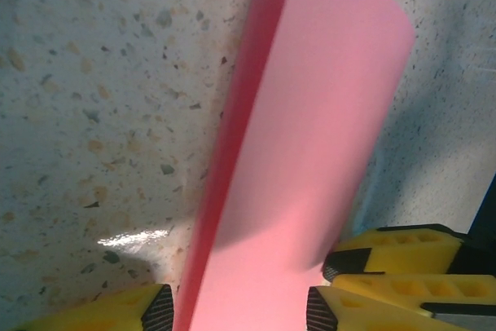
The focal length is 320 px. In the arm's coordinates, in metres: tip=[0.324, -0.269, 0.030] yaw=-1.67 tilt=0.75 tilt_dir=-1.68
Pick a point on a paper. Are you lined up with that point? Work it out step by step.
Paper: pixel (300, 151)
Spot straight below the gripper: (206, 271)
Gap right in the picture ≈ 0.044 m
Gap up in the picture ≈ 0.030 m
Picture right, in the arm's axes = (cos(yaw), sin(yaw)) = (cos(-1.67), sin(-1.67)) = (-0.099, -0.995)
Picture up, in the arm's axes = (-sin(yaw), cos(yaw)) = (0.995, -0.099)
Move = gap right × picture right + gap up × picture up = 0.044 × (-0.099, -0.995) + 0.030 × (0.995, -0.099) = (0.025, -0.047) m
Goal = tip + move = (0.324, -0.269) + (0.025, -0.047) = (0.349, -0.316) m
Distance to move = √(0.025² + (-0.047)²) = 0.053 m
Lined up (within 0.02 m)? 0.053 ≥ 0.02, so no
